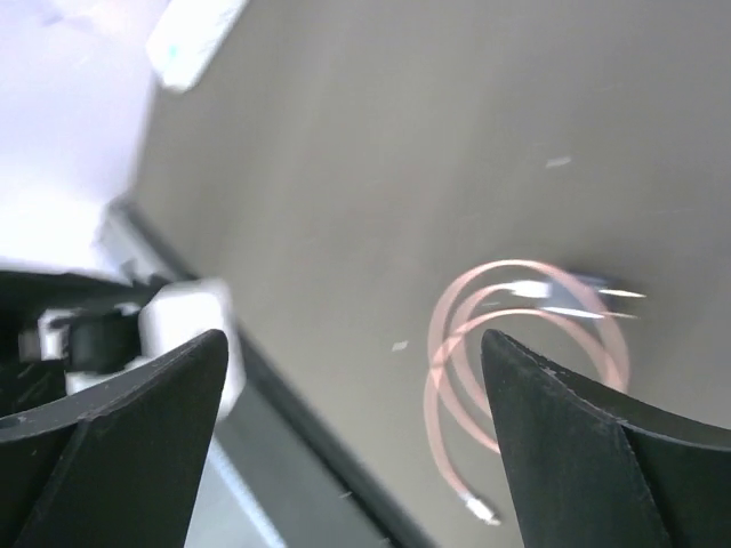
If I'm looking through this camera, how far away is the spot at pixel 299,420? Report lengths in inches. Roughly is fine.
It's 18 inches away.
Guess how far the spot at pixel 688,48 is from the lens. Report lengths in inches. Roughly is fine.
It's roughly 10 inches from the lens.
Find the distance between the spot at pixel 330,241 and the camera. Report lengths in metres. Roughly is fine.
The camera is 0.43 metres from the spot at pixel 330,241.
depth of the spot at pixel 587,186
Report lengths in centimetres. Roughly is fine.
I'd estimate 28 centimetres.
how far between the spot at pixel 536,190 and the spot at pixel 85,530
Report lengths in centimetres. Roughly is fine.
Around 30 centimetres.
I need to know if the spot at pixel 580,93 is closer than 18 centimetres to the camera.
No
